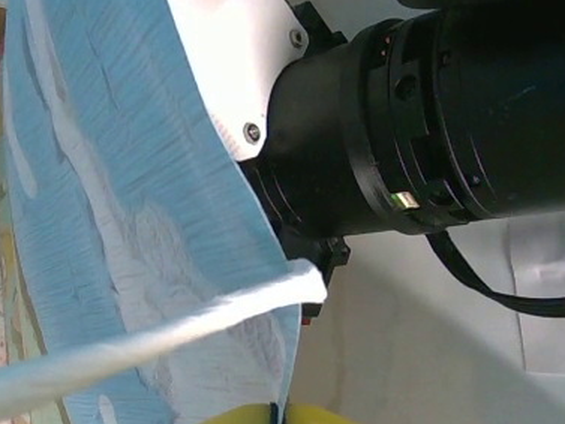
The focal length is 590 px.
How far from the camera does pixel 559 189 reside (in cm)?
12.2

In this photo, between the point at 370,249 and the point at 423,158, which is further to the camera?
the point at 370,249

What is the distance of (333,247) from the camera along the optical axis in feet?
0.613

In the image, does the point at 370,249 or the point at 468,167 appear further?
the point at 370,249

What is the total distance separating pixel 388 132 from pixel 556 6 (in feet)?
0.141

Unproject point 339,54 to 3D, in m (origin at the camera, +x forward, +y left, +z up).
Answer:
(0.152, -0.015, 0.041)

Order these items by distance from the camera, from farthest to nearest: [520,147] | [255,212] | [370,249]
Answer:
[370,249] > [520,147] > [255,212]

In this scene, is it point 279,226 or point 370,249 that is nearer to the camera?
point 279,226

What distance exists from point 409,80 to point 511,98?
0.025m

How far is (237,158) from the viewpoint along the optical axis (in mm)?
159

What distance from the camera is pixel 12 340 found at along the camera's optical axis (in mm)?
273

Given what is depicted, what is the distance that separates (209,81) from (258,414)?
0.093 metres

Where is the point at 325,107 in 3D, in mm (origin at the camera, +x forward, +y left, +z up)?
(149, -11, 27)

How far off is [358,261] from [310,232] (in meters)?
0.066

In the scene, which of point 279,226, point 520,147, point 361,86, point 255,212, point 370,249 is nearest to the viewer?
point 255,212

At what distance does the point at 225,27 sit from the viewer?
155mm

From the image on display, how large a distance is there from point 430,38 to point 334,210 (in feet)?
0.168

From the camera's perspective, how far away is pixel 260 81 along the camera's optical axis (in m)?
0.163

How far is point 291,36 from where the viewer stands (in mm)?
173

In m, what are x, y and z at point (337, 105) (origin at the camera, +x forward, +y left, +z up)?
(0.146, -0.014, 0.026)

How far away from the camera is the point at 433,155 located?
0.134 meters

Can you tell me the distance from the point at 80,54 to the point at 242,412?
8.8cm

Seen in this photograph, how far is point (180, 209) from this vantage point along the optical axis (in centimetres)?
11.2
